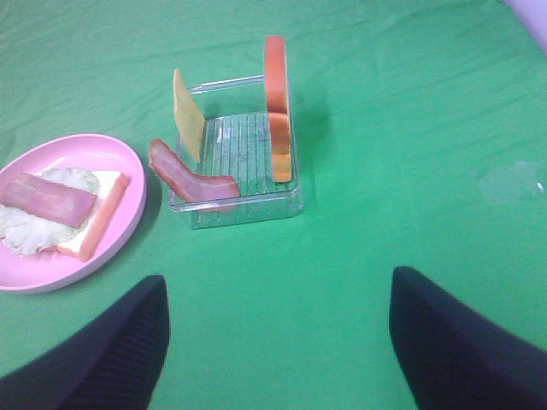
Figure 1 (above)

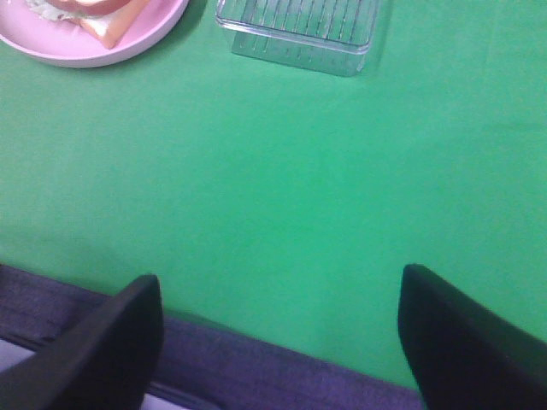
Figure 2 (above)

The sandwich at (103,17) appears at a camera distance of 39.1 cm.
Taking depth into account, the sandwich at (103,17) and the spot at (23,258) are 22.1 cm apart.
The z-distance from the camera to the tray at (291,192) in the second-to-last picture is 41.0 cm.
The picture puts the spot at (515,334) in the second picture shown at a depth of 8.3 cm.
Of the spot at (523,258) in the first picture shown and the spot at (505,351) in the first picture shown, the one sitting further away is the spot at (523,258) in the first picture shown.
